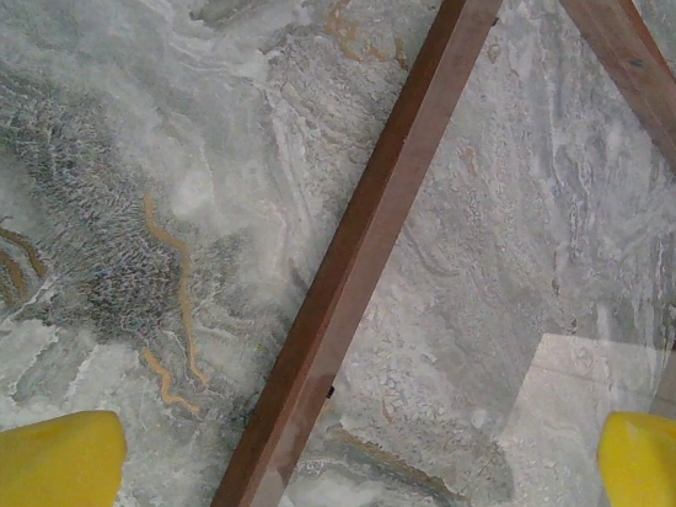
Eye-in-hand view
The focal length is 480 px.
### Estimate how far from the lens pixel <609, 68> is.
Somewhere near 25 cm.

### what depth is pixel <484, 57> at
Close to 20 cm.

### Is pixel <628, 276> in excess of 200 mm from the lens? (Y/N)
Y

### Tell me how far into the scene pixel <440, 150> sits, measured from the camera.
Around 20 cm.

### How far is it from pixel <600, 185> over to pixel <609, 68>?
They're about 6 cm apart.

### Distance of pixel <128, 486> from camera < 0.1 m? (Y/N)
N

